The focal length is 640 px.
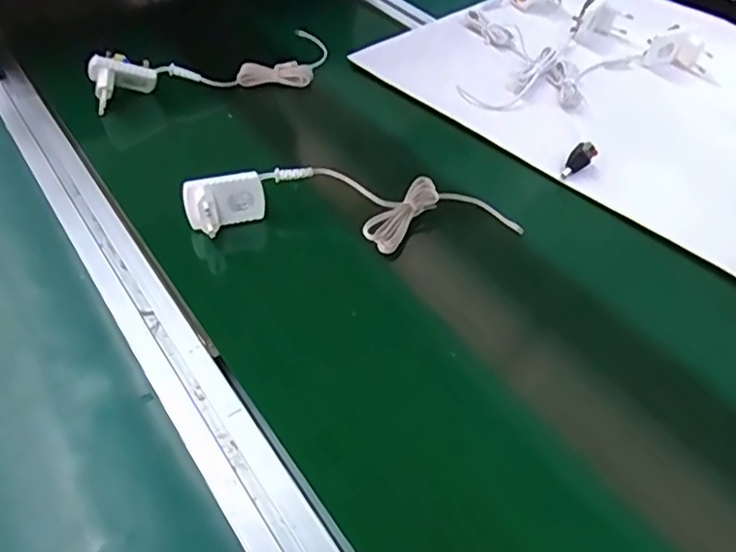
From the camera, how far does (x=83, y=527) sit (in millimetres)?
343

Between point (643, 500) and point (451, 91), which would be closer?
point (643, 500)

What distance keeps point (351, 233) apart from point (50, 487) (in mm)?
265

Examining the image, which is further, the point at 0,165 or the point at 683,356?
the point at 0,165

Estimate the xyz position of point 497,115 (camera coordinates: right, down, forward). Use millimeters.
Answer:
(129, -160, 641)

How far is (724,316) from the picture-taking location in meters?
0.486

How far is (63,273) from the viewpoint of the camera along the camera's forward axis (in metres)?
0.468

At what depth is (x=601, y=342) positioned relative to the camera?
0.485m

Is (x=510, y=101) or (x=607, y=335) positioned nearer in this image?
(x=607, y=335)

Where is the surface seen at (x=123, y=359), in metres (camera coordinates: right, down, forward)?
(-0.156, 0.053, 0.412)

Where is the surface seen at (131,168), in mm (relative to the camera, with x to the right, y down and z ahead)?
(-283, -129, 770)

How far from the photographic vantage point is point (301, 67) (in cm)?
67.8

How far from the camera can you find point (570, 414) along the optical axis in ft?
1.564

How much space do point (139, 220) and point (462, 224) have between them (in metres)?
0.509

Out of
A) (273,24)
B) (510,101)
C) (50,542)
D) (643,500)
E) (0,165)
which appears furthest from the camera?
(273,24)

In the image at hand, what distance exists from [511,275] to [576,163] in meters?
0.137

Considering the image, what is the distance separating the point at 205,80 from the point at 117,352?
0.344m

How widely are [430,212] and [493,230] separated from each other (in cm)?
5.4

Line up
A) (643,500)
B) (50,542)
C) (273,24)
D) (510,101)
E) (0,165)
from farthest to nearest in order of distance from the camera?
(273,24)
(510,101)
(0,165)
(643,500)
(50,542)

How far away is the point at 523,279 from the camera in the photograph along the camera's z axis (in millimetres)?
508

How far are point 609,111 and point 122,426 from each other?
0.539 meters

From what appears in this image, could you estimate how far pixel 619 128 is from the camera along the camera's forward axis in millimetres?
636

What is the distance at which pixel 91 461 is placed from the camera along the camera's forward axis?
0.373m
